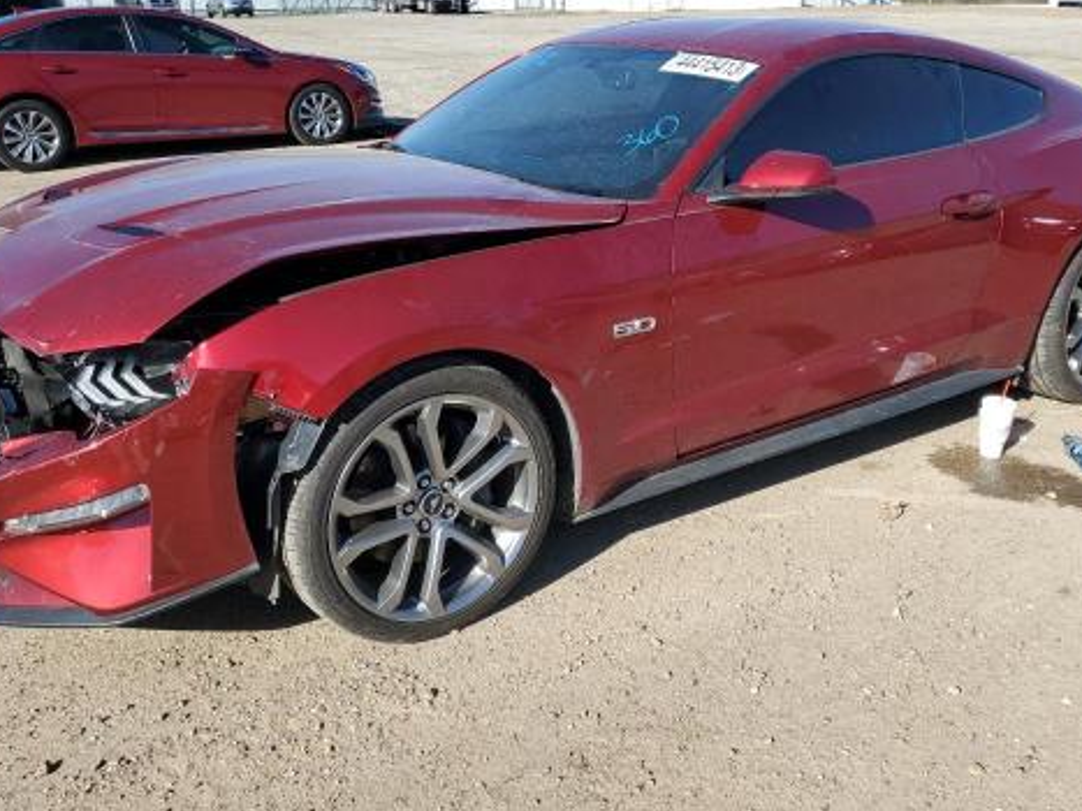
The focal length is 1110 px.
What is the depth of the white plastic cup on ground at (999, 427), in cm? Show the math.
Edges: (1002, 394), (985, 460)
Real size ≈ 24.8 cm
Size in the image = √((1002 − 985)² + (460 − 394)²) = 68 px
Distance from the camera = focal length × real size ÷ size in the image = 1110 × 24.8 ÷ 68 = 404.8 cm
